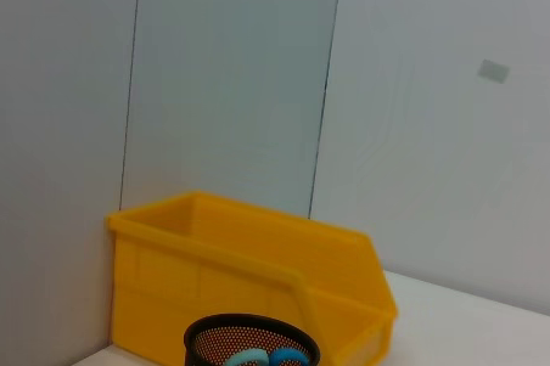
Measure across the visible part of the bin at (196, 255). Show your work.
Real size ≈ 23.7 cm
Edges: (115, 265), (389, 335)
Apparent size = √((389 − 115)² + (335 − 265)²) = 283 px
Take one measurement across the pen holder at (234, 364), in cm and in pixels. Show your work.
Real size ≈ 7.6 cm
Edges: (185, 364), (316, 364)
Apparent size = 316 − 185 = 131 px
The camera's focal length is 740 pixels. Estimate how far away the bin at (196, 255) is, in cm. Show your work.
Depth = focal length × real size / apparent size = 740 × 23.7 / 283 = 62.0 cm
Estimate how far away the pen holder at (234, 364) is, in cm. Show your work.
Depth = focal length × real size / apparent size = 740 × 7.6 / 131 = 42.9 cm
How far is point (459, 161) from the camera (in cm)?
88.0
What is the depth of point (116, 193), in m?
0.633
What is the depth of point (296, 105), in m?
0.900
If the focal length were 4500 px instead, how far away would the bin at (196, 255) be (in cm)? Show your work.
Depth = focal length × real size / apparent size = 4500 × 23.7 / 283 = 376.9 cm
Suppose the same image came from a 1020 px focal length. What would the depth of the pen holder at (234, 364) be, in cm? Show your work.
Depth = focal length × real size / apparent size = 1020 × 7.6 / 131 = 59.2 cm
